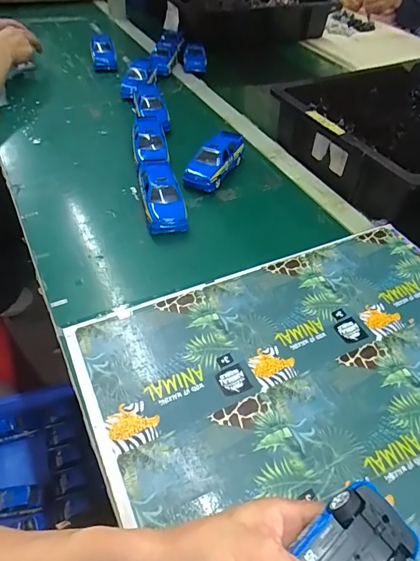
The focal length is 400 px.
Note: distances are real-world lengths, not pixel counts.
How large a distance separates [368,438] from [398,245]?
0.281m

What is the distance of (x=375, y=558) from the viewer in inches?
9.62

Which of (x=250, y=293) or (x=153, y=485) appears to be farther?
(x=250, y=293)

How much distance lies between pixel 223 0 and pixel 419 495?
1192mm

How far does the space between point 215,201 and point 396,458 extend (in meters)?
0.389

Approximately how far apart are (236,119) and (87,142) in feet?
0.906

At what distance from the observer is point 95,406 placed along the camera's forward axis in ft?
1.195

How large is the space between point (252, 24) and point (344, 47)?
0.272 meters

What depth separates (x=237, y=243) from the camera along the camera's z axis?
517 mm

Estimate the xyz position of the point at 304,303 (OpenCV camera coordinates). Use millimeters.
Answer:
(108, 27, 461)

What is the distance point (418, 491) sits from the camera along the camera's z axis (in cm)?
33.2

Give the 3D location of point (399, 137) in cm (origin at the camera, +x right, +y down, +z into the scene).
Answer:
(30.6, -23.2, 65.3)

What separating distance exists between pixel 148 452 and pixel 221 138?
18.71 inches

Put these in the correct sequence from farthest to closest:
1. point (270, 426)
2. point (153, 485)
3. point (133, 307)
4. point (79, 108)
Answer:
point (79, 108), point (133, 307), point (270, 426), point (153, 485)

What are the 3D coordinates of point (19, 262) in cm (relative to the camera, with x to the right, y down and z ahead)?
(-43.8, -4.2, 92.8)

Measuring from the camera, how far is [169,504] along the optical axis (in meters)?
0.316

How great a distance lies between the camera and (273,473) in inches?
13.15

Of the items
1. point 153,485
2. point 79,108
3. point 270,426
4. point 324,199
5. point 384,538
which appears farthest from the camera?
point 79,108

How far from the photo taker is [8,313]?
1091mm

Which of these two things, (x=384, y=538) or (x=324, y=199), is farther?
(x=324, y=199)

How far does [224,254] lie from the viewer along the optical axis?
0.503 m

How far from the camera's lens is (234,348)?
1.366 ft
